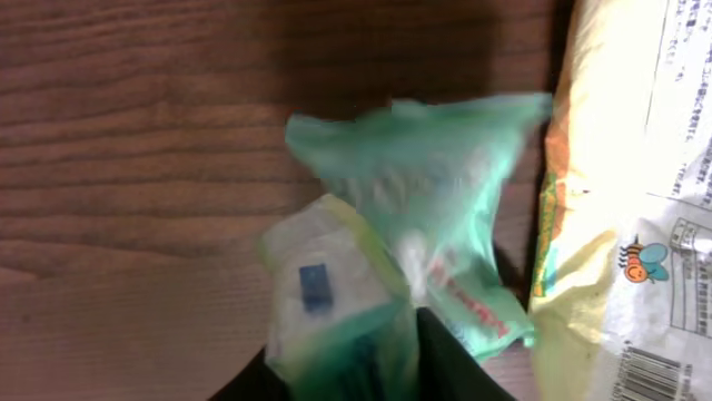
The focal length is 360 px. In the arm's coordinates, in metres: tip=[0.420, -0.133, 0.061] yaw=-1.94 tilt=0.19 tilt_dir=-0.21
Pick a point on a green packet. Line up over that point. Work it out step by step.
Green packet: at (446, 177)
Going straight down, the gripper lands at: (361, 236)
Error right in the picture ≈ 0.030 m
Error up in the picture ≈ 0.033 m
Picture right, in the arm's axes = (cos(yaw), sin(yaw)) = (cos(-1.94), sin(-1.94)) = (-0.361, -0.933)
Picture up, in the arm's axes = (-sin(yaw), cos(yaw)) = (0.933, -0.361)
Move = error right × picture right + error up × picture up = 0.030 × (-0.361, -0.933) + 0.033 × (0.933, -0.361) = (0.020, -0.040) m
New position = tip + move = (0.420, -0.133) + (0.020, -0.040) = (0.440, -0.173) m
Length of the move = √(0.020² + (-0.040)²) = 0.045 m
Already lined up (within 0.02 m)? 0.045 ≥ 0.02, so no
